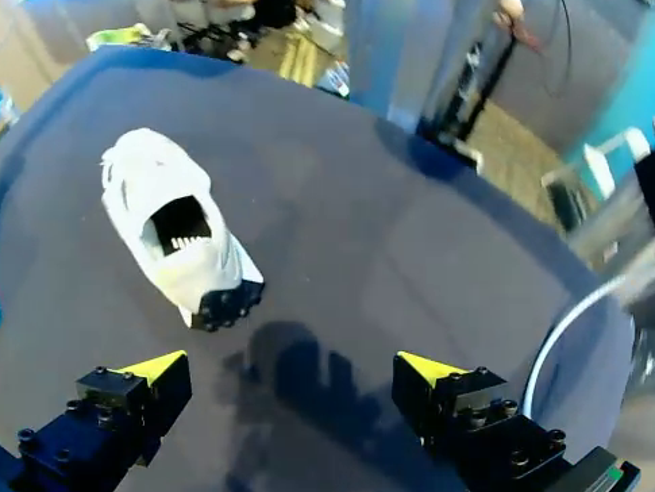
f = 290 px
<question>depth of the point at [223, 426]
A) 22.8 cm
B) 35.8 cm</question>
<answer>A) 22.8 cm</answer>
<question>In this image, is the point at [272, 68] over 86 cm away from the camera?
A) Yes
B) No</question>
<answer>A) Yes</answer>
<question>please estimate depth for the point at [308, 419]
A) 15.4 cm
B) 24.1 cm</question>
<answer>B) 24.1 cm</answer>
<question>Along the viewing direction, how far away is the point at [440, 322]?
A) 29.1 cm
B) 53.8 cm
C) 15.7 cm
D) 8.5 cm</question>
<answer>A) 29.1 cm</answer>
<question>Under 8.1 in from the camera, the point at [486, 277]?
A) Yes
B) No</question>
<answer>B) No</answer>
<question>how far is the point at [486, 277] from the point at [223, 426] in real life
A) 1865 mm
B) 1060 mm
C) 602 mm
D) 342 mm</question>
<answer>D) 342 mm</answer>
